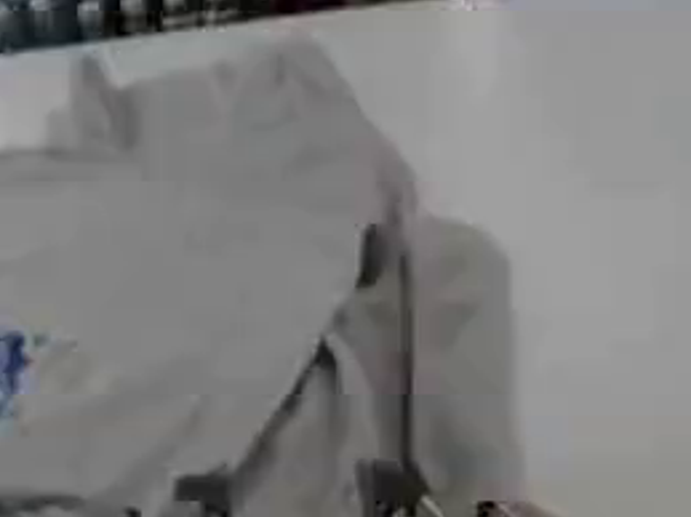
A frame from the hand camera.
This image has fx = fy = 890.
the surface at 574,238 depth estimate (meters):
0.406
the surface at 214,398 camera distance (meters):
0.341
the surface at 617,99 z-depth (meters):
0.507
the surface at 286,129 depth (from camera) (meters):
0.520
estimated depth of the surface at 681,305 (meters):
0.363
